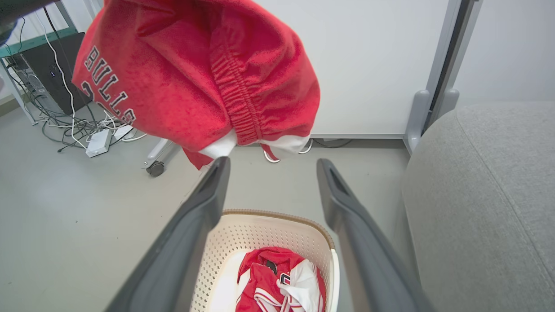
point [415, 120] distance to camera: 71.3 centimetres.
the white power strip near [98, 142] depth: 109.0 centimetres.
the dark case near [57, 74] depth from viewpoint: 135.8 centimetres.
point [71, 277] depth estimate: 59.3 centimetres.
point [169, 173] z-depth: 88.7 centimetres.
